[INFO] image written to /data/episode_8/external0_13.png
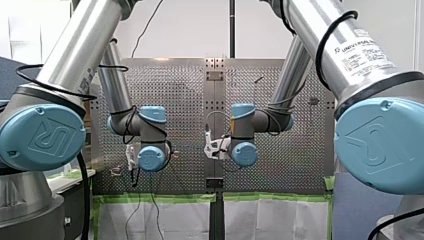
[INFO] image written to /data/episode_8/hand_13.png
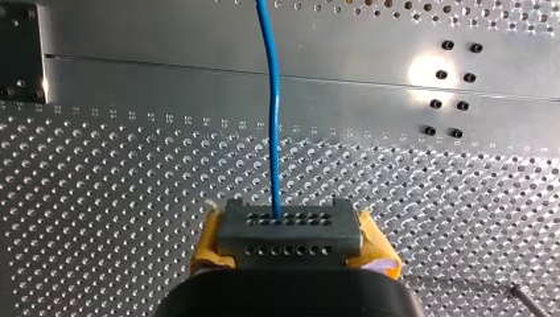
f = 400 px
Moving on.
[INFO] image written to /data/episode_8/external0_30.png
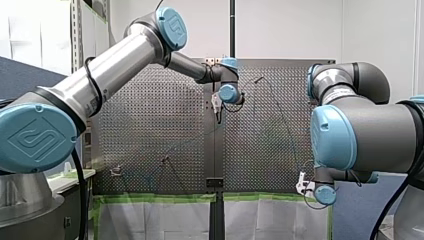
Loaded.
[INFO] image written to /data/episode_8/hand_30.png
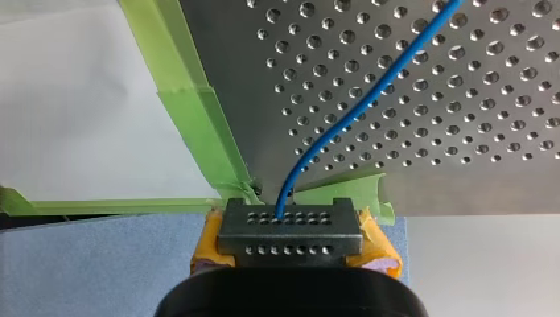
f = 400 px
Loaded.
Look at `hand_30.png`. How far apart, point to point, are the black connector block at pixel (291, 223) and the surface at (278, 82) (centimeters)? 17.3 centimetres
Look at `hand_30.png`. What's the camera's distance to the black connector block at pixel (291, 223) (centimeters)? 11.5 centimetres
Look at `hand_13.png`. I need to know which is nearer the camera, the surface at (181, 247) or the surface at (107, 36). the surface at (107, 36)
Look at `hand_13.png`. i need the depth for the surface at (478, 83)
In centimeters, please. 42.5 centimetres
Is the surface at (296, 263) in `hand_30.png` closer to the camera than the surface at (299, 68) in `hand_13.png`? yes
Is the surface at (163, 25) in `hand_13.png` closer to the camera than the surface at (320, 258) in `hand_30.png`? no
